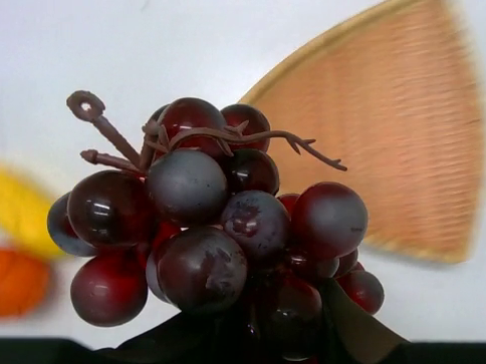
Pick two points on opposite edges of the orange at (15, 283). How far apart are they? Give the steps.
Real span: about 6.1 cm
Opposite edges: (15, 249), (15, 316)
Span in pixels = 316 - 249 = 67 px
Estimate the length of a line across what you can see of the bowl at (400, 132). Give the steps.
Real span: about 22.2 cm
Opposite edges: (334, 26), (445, 261)
Span in pixels = sqrt((445 - 334)^2 + (261 - 26)^2) = 260 px
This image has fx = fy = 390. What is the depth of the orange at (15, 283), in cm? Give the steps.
Distance = focal length * real span / span in pixels = 390 * 6.1 / 67 = 35.5 cm
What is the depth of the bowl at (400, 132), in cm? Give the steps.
Distance = focal length * real span / span in pixels = 390 * 22.2 / 260 = 33.3 cm
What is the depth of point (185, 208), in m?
0.100
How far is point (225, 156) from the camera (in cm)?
11.6
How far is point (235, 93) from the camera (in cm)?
36.8
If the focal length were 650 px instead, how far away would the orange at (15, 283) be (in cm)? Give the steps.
Distance = focal length * real span / span in pixels = 650 * 6.1 / 67 = 59.2 cm
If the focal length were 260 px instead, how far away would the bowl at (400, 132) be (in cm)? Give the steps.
Distance = focal length * real span / span in pixels = 260 * 22.2 / 260 = 22.2 cm
